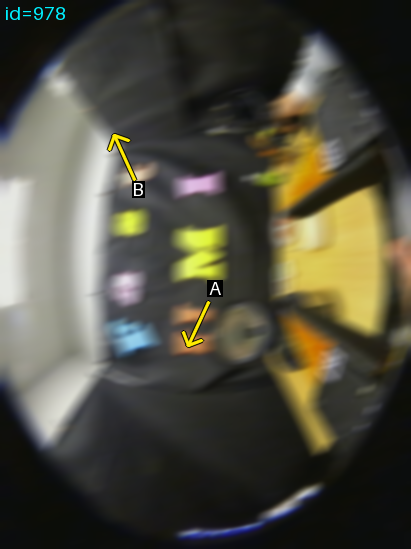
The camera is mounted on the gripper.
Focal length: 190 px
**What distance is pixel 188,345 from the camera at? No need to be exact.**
42 inches

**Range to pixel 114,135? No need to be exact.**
40 inches

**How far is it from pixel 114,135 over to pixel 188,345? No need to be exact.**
70 inches

